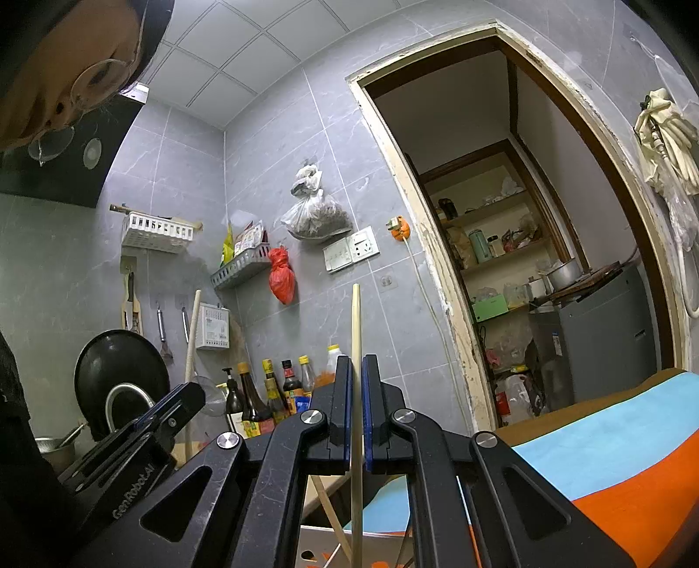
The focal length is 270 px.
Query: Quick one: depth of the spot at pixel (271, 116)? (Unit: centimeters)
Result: approximately 104.4 cm
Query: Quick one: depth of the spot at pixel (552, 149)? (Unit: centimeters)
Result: approximately 105.2 cm
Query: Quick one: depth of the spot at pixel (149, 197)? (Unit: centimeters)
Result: approximately 76.1 cm
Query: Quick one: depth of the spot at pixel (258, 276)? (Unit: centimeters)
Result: approximately 97.7 cm
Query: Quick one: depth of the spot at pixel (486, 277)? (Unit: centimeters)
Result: approximately 181.9 cm
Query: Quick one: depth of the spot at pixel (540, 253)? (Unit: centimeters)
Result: approximately 162.4 cm
